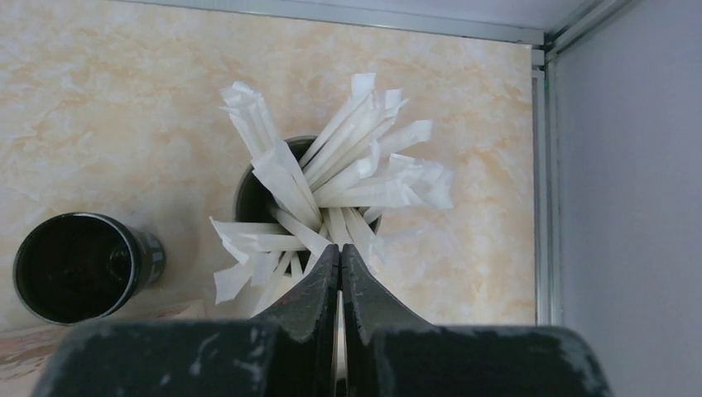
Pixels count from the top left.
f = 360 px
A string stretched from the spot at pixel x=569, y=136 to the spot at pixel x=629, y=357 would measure 27.2 cm.
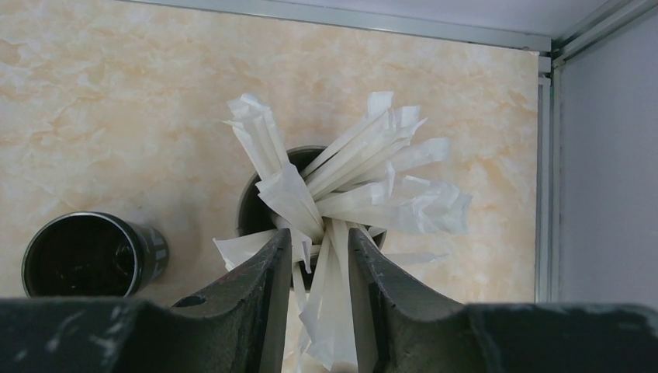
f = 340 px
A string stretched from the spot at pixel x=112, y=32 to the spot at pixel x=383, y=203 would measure 41.2 cm.
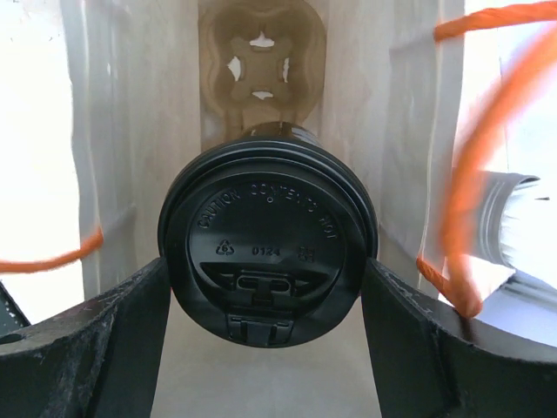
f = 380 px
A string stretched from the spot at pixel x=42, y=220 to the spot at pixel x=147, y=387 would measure 25.6 cm.
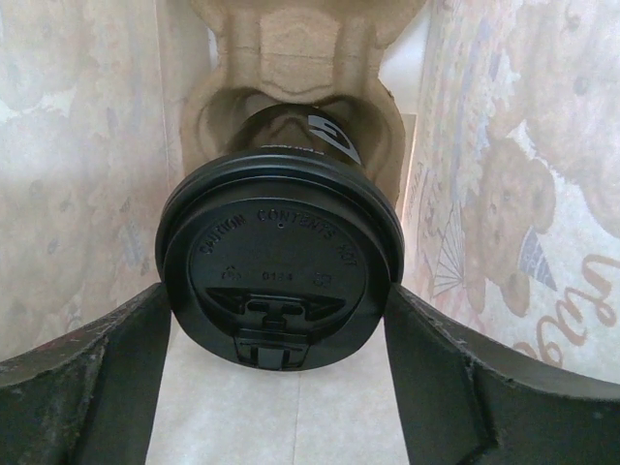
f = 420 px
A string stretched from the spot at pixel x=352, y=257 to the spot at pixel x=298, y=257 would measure 1.7 cm.
